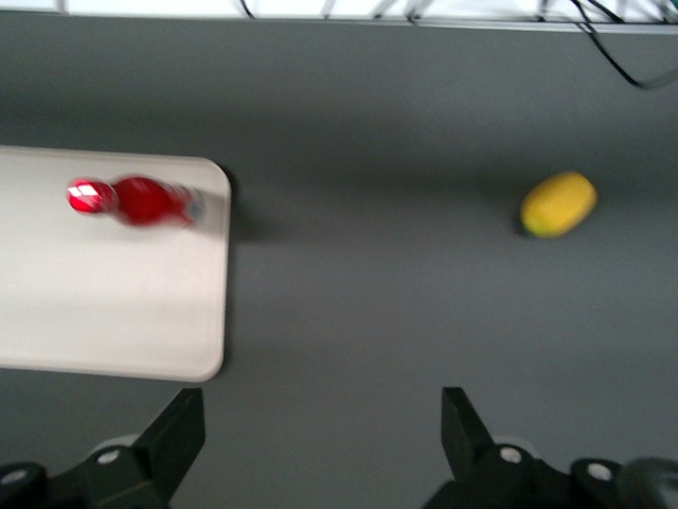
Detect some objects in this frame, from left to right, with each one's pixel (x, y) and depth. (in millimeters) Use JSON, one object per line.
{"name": "white tray", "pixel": [78, 294], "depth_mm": 498}
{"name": "red bottle", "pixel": [135, 200], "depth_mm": 346}
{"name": "yellow mango", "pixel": [552, 209], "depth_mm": 448}

